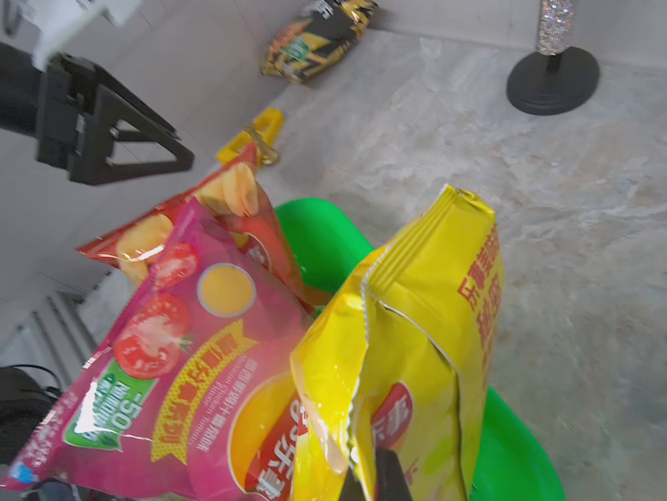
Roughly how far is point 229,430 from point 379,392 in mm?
188

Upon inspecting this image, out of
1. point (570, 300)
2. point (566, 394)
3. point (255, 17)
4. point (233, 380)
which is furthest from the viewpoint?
point (255, 17)

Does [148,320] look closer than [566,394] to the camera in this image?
Yes

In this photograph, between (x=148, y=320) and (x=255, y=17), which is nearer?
(x=148, y=320)

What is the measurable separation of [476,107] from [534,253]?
0.799 ft

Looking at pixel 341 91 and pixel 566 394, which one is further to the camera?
pixel 341 91

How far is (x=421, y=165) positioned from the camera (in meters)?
0.48

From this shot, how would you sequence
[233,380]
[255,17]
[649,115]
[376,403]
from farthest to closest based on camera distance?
[255,17]
[649,115]
[233,380]
[376,403]

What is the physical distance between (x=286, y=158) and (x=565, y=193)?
43.0 cm

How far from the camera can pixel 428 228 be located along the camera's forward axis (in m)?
0.13

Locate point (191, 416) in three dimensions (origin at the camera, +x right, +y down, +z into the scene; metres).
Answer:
(-0.094, 0.105, 0.234)

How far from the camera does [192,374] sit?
240 millimetres

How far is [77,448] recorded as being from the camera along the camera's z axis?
230mm

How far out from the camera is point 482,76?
0.52 meters

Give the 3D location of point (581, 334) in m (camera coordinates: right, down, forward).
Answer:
(0.238, 0.075, 0.292)

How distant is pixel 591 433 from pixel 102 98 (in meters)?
0.46

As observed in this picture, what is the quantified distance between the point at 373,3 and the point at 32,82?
56.4cm

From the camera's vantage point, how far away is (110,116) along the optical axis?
288 mm

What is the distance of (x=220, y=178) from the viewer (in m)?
0.32

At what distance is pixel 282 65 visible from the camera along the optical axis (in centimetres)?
66.4

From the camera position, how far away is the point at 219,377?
0.792 ft

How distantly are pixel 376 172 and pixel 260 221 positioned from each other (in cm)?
23.9

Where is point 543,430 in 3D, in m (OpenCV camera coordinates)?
(0.185, 0.148, 0.268)
